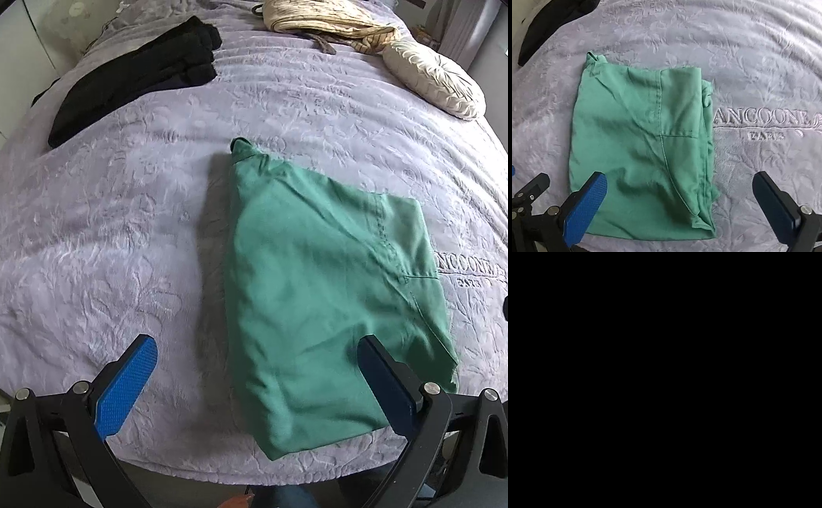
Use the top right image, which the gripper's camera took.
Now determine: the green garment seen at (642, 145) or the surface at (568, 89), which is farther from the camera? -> The surface at (568, 89).
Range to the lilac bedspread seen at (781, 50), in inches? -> 10.5 inches.
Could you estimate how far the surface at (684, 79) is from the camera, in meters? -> 0.264 meters.
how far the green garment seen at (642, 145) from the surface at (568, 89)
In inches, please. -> 11.0 inches.
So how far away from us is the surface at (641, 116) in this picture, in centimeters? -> 26.3 centimeters.
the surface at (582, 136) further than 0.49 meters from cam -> No.
